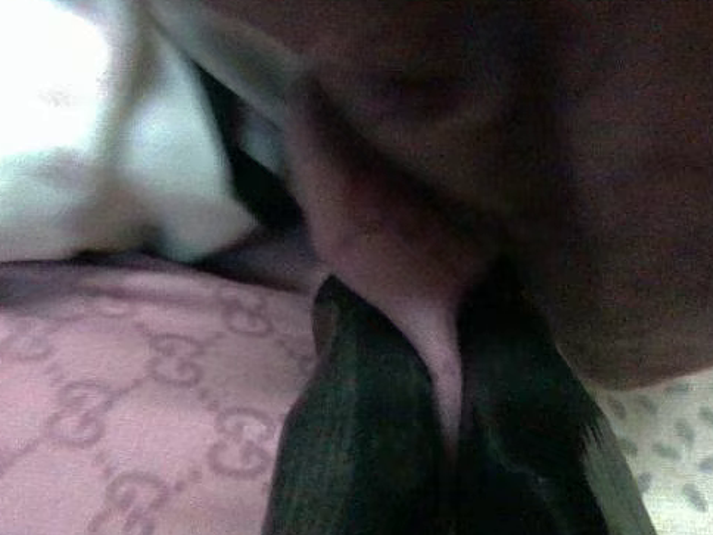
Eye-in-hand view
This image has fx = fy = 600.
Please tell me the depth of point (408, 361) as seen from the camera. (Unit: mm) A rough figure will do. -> ~63 millimetres
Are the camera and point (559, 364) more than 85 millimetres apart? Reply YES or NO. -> NO
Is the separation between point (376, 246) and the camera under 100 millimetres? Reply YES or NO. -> YES
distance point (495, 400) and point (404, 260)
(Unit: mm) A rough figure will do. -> ~18 millimetres
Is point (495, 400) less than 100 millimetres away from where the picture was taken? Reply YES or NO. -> YES
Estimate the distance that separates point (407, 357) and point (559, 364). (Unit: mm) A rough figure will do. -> ~16 millimetres
